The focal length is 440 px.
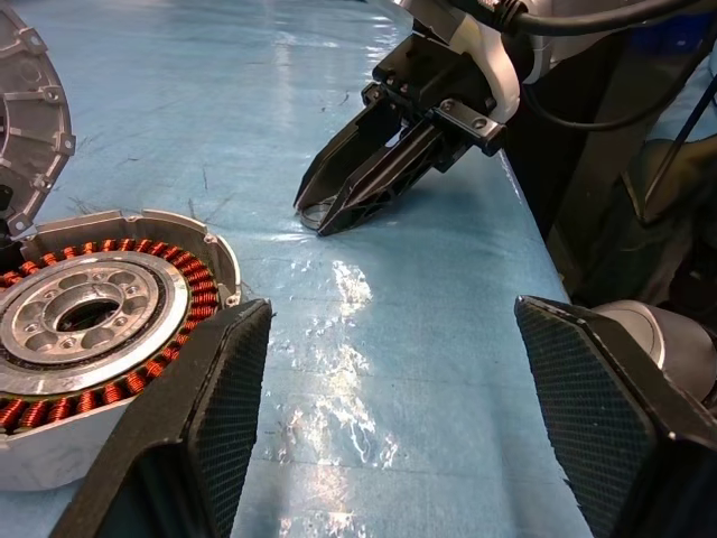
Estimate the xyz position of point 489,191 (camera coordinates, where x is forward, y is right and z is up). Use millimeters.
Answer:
(263, 77, 51)

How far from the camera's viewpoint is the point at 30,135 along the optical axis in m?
0.141

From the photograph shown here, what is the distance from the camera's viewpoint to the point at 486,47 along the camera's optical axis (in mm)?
181

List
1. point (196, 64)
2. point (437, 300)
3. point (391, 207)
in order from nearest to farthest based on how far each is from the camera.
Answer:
point (437, 300) → point (391, 207) → point (196, 64)

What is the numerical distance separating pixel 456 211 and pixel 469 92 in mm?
68

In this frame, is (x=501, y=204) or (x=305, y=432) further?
(x=501, y=204)

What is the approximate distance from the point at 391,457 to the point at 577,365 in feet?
0.251

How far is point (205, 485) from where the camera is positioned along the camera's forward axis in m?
0.065

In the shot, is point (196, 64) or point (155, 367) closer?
point (155, 367)

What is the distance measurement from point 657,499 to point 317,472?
3.61 inches

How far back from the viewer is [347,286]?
193mm

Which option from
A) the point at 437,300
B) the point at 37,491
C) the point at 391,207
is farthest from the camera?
the point at 391,207

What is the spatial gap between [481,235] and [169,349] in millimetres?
162

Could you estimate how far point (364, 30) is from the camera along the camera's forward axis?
55.2cm

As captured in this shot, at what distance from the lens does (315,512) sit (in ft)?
0.398

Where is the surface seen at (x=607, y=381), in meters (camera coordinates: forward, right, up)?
(0.069, 0.039, -0.017)

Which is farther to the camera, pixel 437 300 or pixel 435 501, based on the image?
pixel 437 300

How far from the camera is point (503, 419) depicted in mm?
148

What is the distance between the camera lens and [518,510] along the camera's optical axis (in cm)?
12.6

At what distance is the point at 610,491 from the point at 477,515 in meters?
0.067

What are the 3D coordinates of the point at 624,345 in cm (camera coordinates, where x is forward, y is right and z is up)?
(7.3, 4.4, -1.2)

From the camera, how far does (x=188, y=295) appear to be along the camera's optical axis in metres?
0.140

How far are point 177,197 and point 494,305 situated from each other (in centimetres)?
17.9
